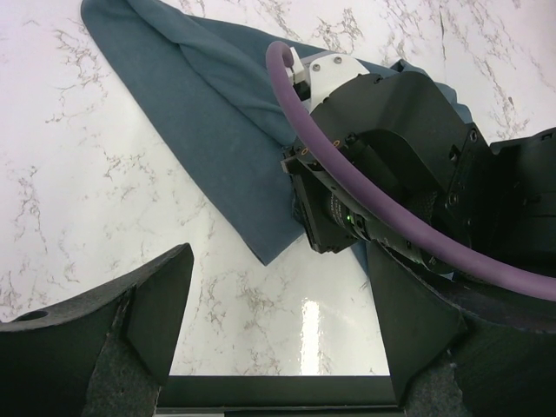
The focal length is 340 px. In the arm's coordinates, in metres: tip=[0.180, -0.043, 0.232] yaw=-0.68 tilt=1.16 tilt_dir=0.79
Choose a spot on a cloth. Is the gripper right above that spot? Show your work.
Cloth: at (194, 71)
Where the gripper would land: (234, 282)
Error right in the image ~ -0.058 m
Error up in the image ~ 0.246 m
Image right, in the arm's axes = (cos(yaw), sin(yaw)) = (cos(-0.68), sin(-0.68)) = (0.778, -0.629)
Image up, in the arm's axes = (-sin(yaw), cos(yaw)) = (0.629, 0.778)
Move = error right * image right + error up * image up = -0.058 * (0.778, -0.629) + 0.246 * (0.629, 0.778) = (0.110, 0.228) m
Goal = tip + move = (0.180, -0.043) + (0.110, 0.228) = (0.290, 0.185) m
Distance to move = sqrt(0.110**2 + 0.228**2) = 0.253 m
Lined up (within 0.02 m)? 0.253 >= 0.02, so no
